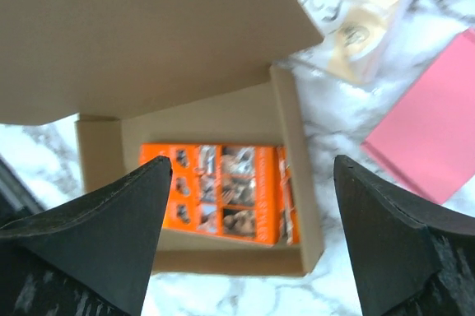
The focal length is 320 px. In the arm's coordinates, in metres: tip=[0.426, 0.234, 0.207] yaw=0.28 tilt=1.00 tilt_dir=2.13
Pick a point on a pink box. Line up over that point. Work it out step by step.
Pink box: at (462, 112)
Where the gripper would land: (331, 151)
Gap right in the picture ≈ 0.110 m
Gap up in the picture ≈ 0.032 m
Picture right, in the arm's axes = (cos(yaw), sin(yaw)) = (cos(0.28), sin(0.28)) = (0.961, 0.276)
Picture up, in the arm's axes = (-sin(yaw), cos(yaw)) = (-0.276, 0.961)
Move = gap right × picture right + gap up × picture up = 0.110 × (0.961, 0.276) + 0.032 × (-0.276, 0.961) = (0.097, 0.061) m
Goal = tip + move = (0.426, 0.234) + (0.097, 0.061) = (0.523, 0.295) m
Length of the move = √(0.097² + 0.061²) = 0.115 m
Lined up to begin with (within 0.02 m)? 0.115 ≥ 0.02, so no
